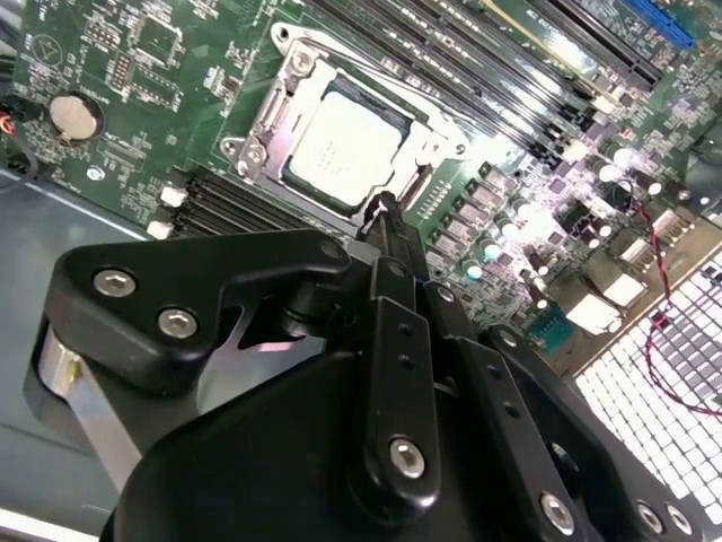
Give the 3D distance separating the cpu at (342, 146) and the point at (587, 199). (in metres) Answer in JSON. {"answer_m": 0.128}
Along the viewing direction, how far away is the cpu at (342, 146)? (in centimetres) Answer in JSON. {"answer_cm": 20.5}
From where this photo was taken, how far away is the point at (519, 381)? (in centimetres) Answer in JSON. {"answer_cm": 10.9}
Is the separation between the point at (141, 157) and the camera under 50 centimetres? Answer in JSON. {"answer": true}
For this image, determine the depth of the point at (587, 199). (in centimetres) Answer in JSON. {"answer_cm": 22.8}
